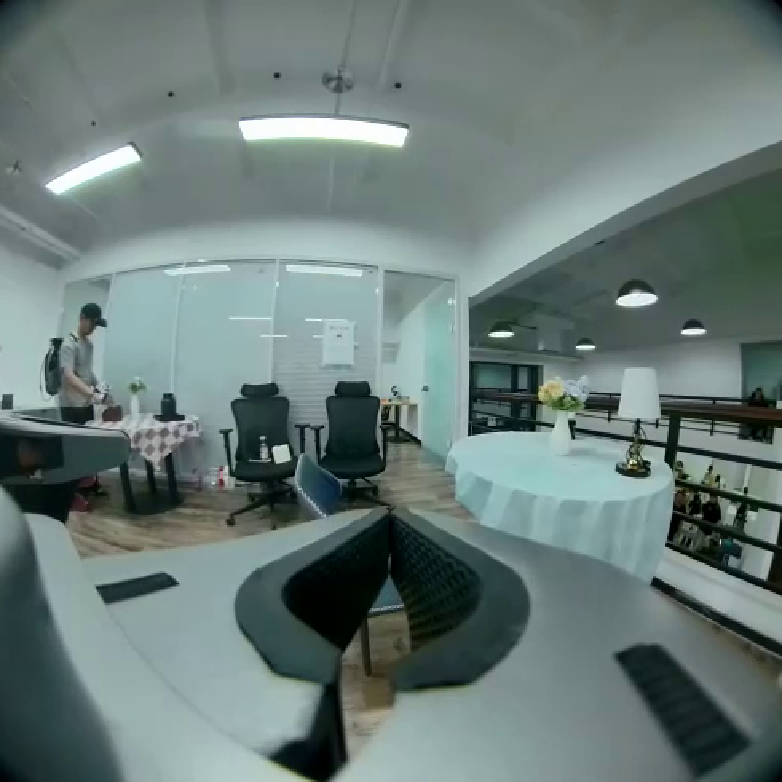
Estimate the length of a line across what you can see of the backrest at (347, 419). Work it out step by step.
Actual size ≈ 45.8 cm
Opposite edges: (327, 419), (377, 419)
Apparent size = 377 - 327 = 50 px
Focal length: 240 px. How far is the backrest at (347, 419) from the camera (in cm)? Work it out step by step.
Distance from the camera = focal length * actual size / apparent size = 240 * 45.8 / 50 = 219.8 cm
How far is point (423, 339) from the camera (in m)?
3.686
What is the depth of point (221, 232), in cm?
206.3
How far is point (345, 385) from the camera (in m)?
2.308
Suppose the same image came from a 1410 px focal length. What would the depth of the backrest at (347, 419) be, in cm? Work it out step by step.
Distance from the camera = focal length * actual size / apparent size = 1410 * 45.8 / 50 = 1291.6 cm
